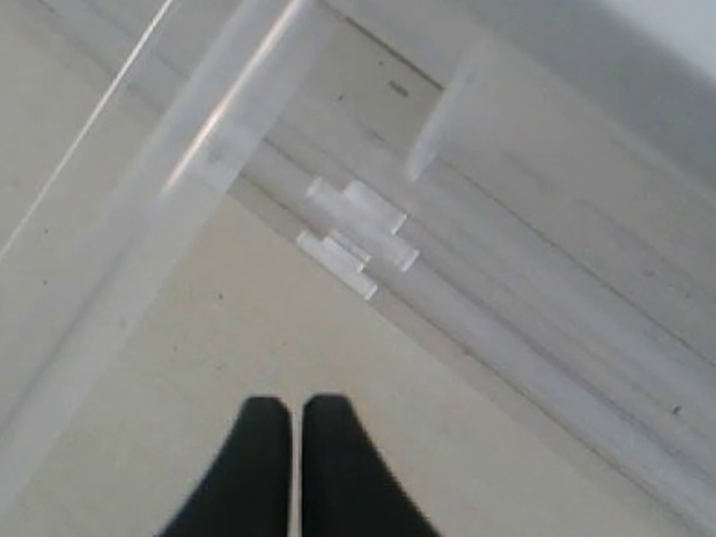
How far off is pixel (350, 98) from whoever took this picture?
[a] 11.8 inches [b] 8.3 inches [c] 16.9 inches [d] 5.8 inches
[a]
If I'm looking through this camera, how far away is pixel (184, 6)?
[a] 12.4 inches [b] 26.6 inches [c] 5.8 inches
[a]
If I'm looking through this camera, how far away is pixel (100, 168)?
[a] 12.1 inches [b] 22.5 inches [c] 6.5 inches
[a]
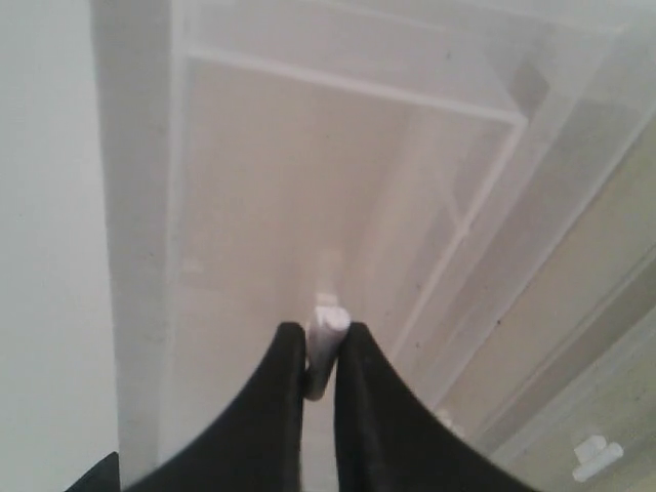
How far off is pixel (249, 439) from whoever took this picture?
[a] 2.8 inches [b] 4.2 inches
[a]
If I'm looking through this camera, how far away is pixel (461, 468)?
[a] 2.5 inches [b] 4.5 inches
[a]
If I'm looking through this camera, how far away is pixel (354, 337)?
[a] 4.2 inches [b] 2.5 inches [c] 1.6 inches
[a]
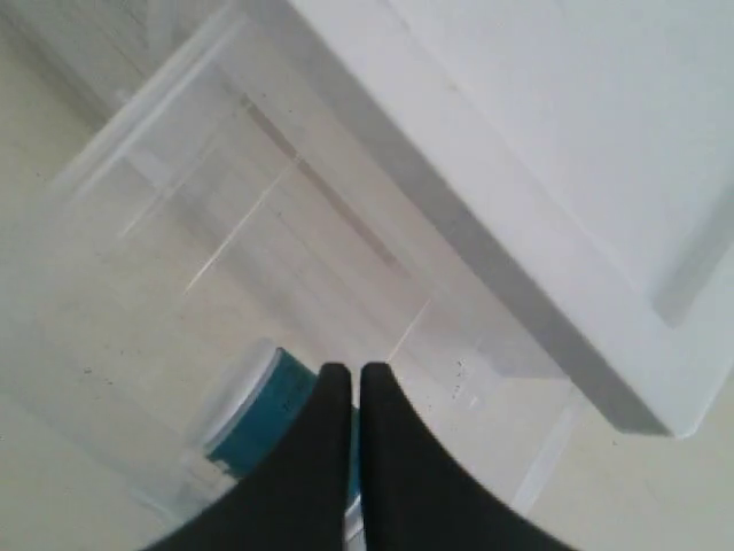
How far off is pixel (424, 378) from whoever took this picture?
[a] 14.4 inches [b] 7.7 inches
[a]
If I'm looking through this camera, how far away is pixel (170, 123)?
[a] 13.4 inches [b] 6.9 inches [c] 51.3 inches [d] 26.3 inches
[a]
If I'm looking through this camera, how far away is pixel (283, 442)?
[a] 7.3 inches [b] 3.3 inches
[b]
